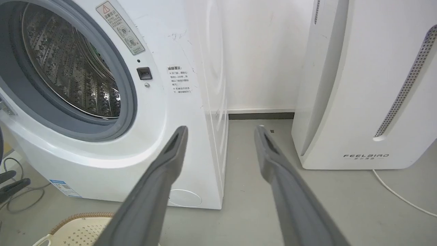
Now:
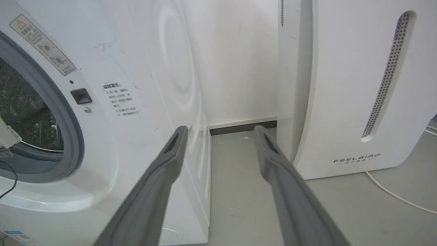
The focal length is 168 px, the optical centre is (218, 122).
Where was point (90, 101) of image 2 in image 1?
[150, 78]
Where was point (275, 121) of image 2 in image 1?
[292, 113]
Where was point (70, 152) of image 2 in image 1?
[124, 118]
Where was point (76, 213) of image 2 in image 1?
[117, 170]
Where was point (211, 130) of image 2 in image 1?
[229, 115]
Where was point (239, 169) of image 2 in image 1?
[253, 153]
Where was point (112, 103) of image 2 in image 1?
[171, 82]
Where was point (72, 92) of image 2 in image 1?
[138, 69]
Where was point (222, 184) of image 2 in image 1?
[236, 164]
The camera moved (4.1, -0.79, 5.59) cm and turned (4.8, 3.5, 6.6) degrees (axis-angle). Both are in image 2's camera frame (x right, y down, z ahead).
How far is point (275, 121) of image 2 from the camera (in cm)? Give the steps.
Match in image 1: (292, 113)
Lens distortion: small
Corrected for the turn = (292, 113) rotated by (-4.8, -3.5, -6.6) degrees = (279, 119)
Shift in x = 279 - 275 = 4 px, too small to triangulate
Estimated depth ~ 84.2 cm
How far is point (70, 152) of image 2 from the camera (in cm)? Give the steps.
Match in image 1: (124, 118)
Lens distortion: too large to triangulate
Estimated depth ~ 29.2 cm
